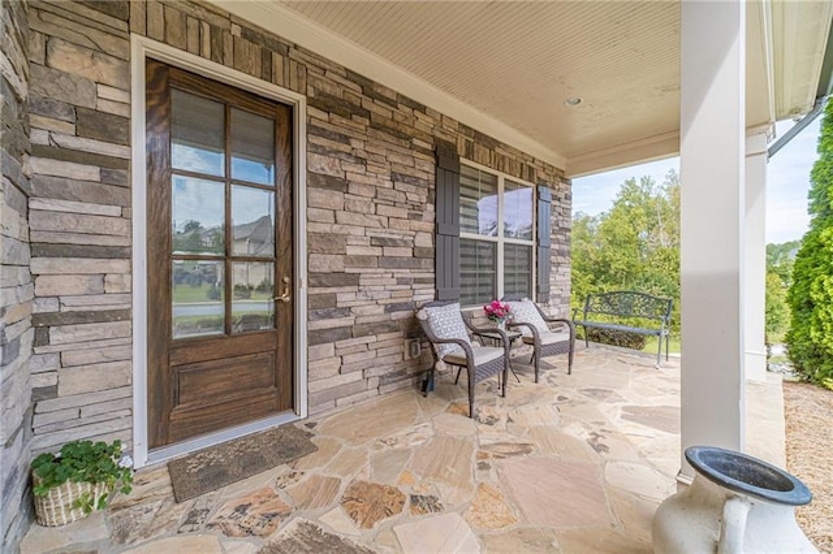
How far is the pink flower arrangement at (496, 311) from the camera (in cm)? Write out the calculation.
Edges: (483, 310), (509, 310)
Real size: about 26.9 cm
Size in pixels = 509 - 483 = 26 px
Focal length: about 340 px
Distance = focal length * real size / size in pixels = 340 * 26.9 / 26 = 351.8 cm
